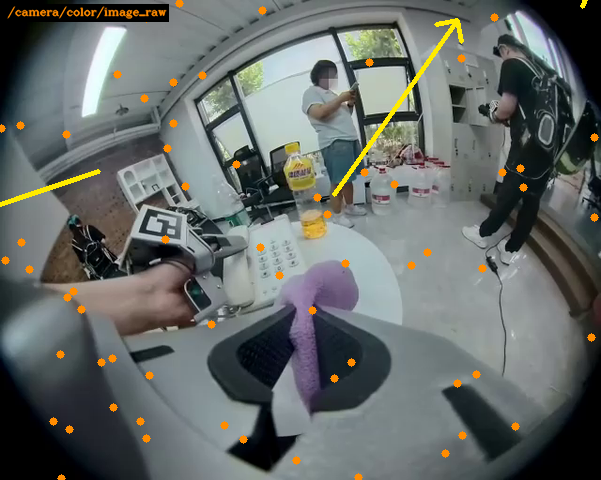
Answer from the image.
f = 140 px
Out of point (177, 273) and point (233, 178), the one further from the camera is point (233, 178).
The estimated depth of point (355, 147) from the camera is 3.6 feet.
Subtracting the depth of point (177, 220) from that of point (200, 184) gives 7.8 feet.
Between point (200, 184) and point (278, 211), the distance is 6.2 feet.
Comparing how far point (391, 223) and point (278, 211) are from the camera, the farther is point (278, 211).
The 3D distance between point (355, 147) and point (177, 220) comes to 4.5 feet.
